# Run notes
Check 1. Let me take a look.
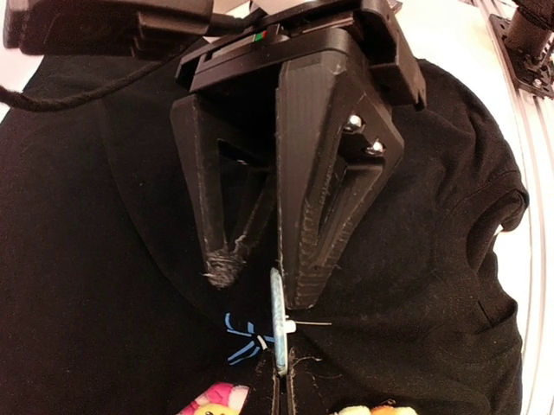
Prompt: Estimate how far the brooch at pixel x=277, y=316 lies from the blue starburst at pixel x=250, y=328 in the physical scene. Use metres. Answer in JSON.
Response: {"estimate_m": 0.111}

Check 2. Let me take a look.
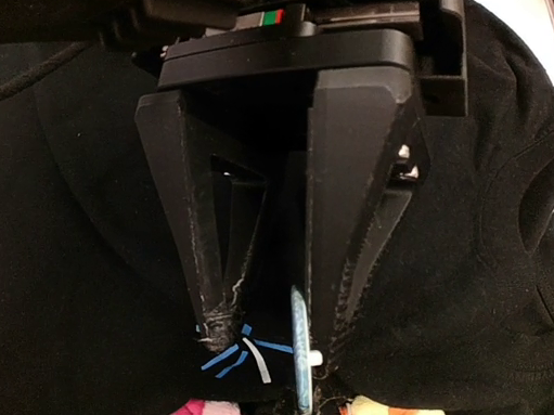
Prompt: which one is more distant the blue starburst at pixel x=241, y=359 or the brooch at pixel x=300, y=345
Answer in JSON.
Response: {"estimate": "blue starburst"}

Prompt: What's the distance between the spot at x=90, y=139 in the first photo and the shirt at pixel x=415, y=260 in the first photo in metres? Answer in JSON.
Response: {"estimate_m": 0.322}

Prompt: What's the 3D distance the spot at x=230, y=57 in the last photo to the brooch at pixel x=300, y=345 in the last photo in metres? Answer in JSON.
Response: {"estimate_m": 0.073}

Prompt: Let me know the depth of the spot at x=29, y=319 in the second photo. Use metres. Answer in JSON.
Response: {"estimate_m": 0.180}

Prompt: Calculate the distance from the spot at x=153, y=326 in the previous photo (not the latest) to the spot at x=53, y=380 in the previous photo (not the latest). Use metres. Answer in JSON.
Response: {"estimate_m": 0.112}

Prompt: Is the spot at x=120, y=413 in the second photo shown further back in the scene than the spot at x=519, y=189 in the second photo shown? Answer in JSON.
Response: {"estimate": false}

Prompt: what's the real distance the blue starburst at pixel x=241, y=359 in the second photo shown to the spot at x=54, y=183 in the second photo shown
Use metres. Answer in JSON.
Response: {"estimate_m": 0.157}

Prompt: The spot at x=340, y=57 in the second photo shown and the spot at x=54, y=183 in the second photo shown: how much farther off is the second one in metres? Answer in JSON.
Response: {"estimate_m": 0.133}

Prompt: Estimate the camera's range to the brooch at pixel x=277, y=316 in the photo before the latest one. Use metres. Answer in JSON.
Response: {"estimate_m": 0.086}

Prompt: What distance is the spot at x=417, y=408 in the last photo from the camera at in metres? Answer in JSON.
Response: {"estimate_m": 0.145}

